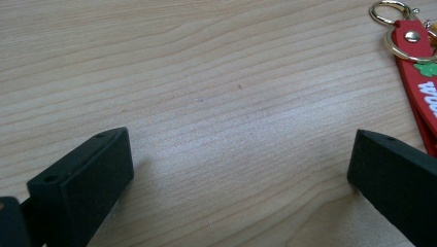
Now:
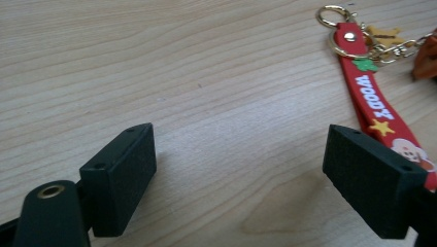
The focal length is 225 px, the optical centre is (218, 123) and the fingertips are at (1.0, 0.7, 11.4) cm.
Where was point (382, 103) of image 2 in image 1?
out of view
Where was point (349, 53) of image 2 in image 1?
[411, 55]
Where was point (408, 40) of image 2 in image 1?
out of view
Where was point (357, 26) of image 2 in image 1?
[420, 24]
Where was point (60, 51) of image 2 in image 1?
[97, 46]
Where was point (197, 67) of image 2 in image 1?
[237, 66]
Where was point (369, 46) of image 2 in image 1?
[435, 48]
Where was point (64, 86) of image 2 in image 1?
[101, 82]
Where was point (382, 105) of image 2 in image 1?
out of view
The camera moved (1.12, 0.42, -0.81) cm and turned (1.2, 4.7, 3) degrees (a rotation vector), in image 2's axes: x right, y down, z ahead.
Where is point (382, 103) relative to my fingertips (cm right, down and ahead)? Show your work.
Match in image 1: out of view, so can't triangulate
Depth by eye ~ 12.0 cm
Right of the camera ~ 8.9 cm
Down from the camera ~ -1.1 cm
Offset = (right, down, depth) - fingertips = (8.9, -1.1, 12.0) - (1.0, 0.7, 11.4) = (7.9, -1.8, 0.6) cm
Would the fingertips close on that exact spot? no
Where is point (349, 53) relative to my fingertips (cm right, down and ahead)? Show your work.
Match in image 1: (411, 55)
Lens distortion: small
Without the rotation = (411, 55) rotated by (-1.2, -4.7, -3) degrees = (377, 55)
Parallax in x = 377 - 349 = 28 px
Pixels from centre = 377 - 218 = 159 px
Depth = (focal length * move right - pixels from centre * move ahead) / parallax = (225 * 1.12 - 159 * (-0.81)) / 28 = (252 - (-128.79)) / 28 = 380.79 / 28 = 13.6 cm
Right of the camera = (x - centre x) * depth / focal length = (349 - 218) * 13.6 / 225 = 7.9 cm
Down from the camera = (y - centre y) * depth / focal length = (53 - 123) * 13.6 / 225 = -4.2 cm
Offset = (right, down, depth) - fingertips = (7.9, -4.2, 13.6) - (1.0, 0.7, 11.4) = (6.9, -4.9, 2.2) cm
Would the fingertips close on that exact spot? no
